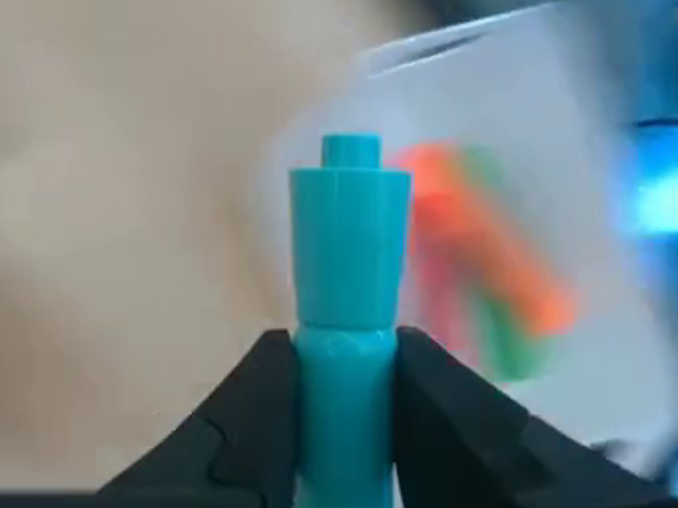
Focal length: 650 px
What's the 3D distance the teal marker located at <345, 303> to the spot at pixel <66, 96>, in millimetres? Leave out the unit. 182
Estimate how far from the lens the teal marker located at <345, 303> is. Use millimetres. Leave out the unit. 96
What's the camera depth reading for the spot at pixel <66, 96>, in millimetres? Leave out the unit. 232
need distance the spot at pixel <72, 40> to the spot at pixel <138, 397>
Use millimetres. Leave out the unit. 136
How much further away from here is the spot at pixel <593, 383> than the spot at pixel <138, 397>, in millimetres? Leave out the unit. 97
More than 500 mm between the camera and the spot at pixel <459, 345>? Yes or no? No
